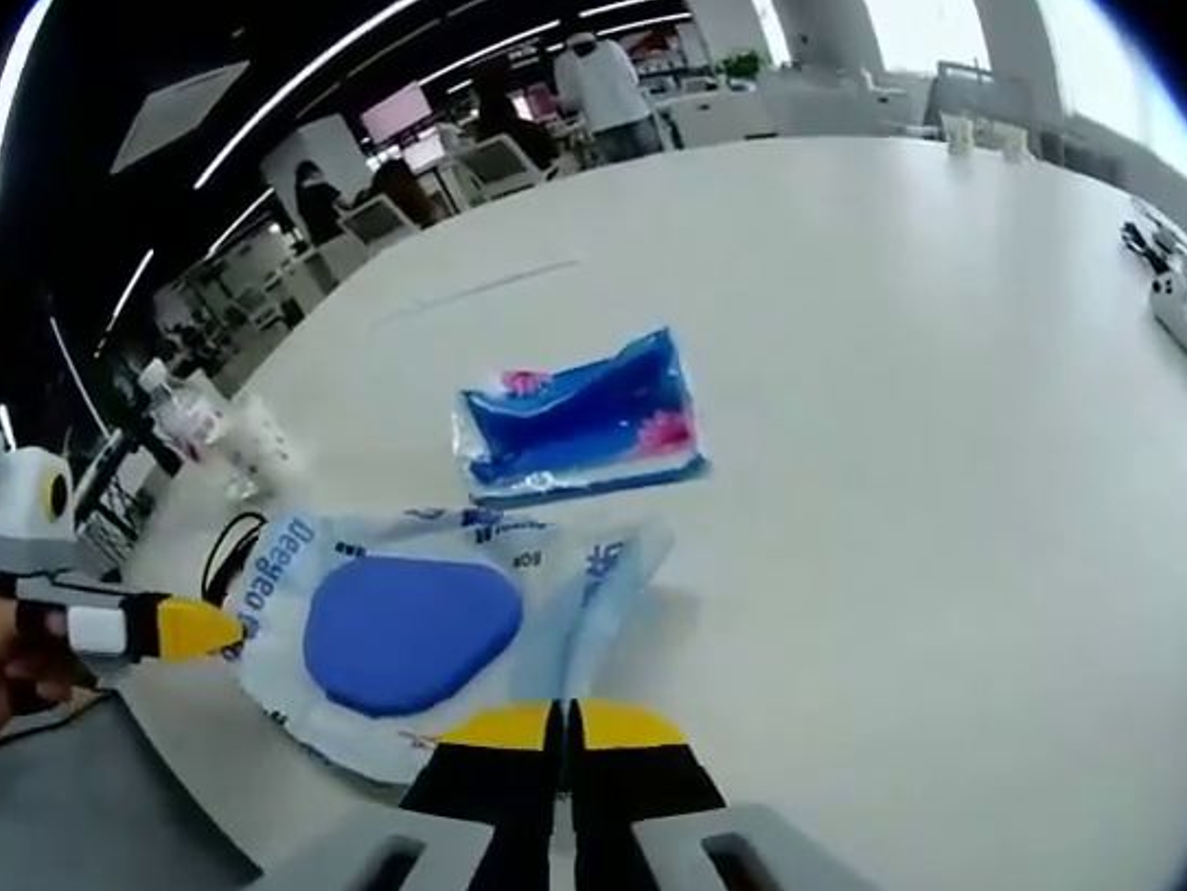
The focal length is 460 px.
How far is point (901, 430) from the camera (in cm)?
18.2
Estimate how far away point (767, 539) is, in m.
0.179
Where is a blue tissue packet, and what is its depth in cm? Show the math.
Location: (583, 427)
Endpoints: (461, 461), (691, 398)
Span in the image = √((691 − 461)² + (461 − 398)²) = 238 px
True span ≈ 13.1 cm
Depth = focal length × true span ÷ span in the image = 460 × 13.1 ÷ 238 = 25.3 cm
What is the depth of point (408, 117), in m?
2.356
